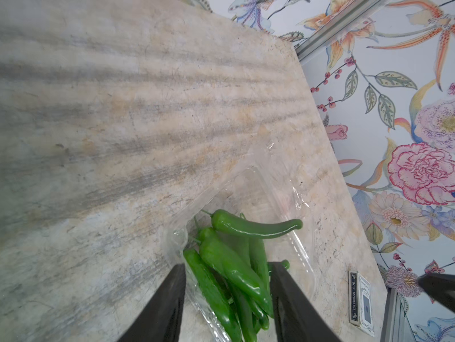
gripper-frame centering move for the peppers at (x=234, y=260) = 0.1 inches right, 2.3 inches down
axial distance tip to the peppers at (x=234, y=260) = 2.1 inches
